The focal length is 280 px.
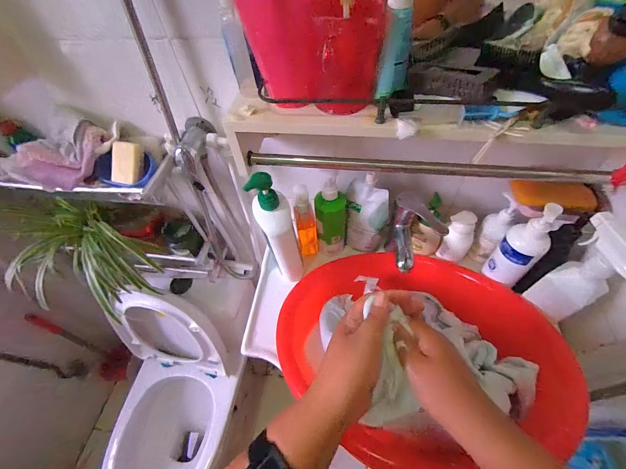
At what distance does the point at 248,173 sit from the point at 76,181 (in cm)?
30.8

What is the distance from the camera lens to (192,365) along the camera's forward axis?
3.051ft

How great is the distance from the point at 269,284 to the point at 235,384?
49.6 centimetres

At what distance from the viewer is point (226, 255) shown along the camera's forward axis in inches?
32.07

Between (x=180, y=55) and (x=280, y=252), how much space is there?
35.0cm

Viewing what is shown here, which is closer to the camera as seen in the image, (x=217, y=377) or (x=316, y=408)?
(x=316, y=408)

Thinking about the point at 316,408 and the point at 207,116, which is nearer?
the point at 316,408

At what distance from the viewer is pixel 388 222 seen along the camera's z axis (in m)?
0.585

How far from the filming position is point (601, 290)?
0.409m

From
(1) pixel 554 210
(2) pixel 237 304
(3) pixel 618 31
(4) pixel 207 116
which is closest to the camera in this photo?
(3) pixel 618 31

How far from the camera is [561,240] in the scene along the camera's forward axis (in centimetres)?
47.9

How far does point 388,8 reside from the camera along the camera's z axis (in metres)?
0.308

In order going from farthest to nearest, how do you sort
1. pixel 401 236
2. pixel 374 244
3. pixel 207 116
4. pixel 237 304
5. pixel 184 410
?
pixel 184 410 > pixel 237 304 > pixel 374 244 > pixel 401 236 > pixel 207 116

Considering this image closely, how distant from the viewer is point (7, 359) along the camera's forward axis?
0.932 metres

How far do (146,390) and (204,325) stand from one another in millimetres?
394

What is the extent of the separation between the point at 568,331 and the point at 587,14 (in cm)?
50.3

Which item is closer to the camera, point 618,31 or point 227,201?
point 618,31

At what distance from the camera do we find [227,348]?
0.876m

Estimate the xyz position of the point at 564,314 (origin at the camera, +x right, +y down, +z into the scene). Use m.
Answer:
(0.394, 0.125, 0.441)

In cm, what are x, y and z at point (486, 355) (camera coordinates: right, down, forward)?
(27.1, 19.0, 44.2)

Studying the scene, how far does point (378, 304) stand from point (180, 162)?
16.55 inches

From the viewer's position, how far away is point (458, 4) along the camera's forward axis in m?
0.669

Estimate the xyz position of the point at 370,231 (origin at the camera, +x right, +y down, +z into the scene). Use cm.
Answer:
(12.0, -0.6, 59.2)
